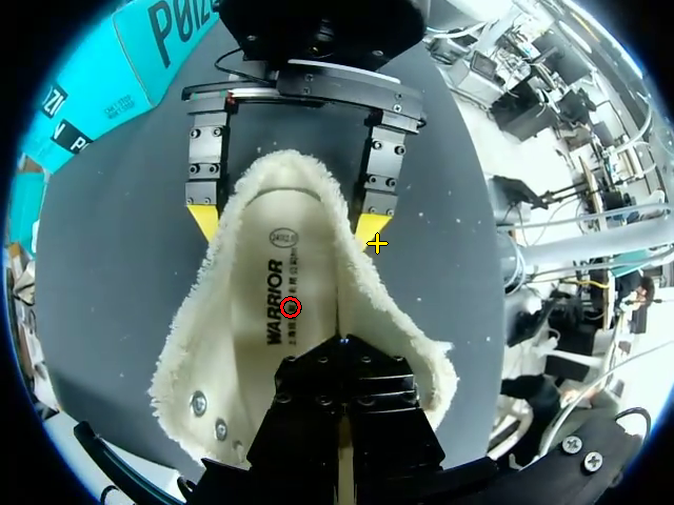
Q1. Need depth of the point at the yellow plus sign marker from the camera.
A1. Around 17.4 centimetres.

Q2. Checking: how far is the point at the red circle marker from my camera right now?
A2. Around 13.1 centimetres.

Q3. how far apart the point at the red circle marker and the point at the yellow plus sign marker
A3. Around 8.4 centimetres.

